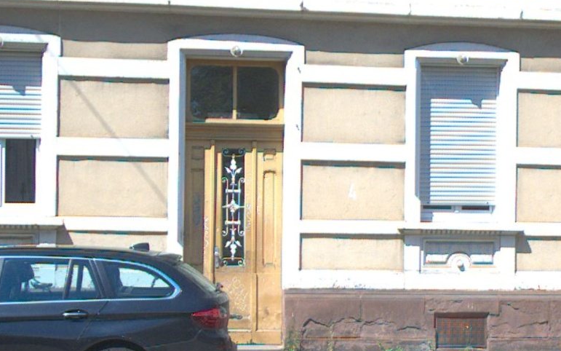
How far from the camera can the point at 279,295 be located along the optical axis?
15587 millimetres

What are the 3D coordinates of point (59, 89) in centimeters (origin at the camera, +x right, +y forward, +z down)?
(-279, 1521, -103)

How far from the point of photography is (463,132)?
1582cm

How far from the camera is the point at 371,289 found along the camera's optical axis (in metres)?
15.4

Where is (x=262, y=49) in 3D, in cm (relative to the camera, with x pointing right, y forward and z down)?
(-23, 1549, -156)

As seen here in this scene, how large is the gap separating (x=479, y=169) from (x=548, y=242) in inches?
52.3

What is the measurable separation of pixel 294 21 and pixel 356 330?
12.9 feet

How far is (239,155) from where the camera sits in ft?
51.6

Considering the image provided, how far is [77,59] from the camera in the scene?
15.3m

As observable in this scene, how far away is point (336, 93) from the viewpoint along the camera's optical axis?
50.9 feet

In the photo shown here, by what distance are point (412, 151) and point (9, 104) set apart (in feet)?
17.1

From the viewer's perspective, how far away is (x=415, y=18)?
612 inches

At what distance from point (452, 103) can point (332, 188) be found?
1983 millimetres

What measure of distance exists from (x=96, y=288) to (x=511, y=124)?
7150 mm

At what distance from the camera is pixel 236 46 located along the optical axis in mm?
15416

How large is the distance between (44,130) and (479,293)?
6.01m

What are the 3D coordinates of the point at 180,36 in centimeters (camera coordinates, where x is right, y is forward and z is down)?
(-128, 1541, -170)

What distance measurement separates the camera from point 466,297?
1537cm
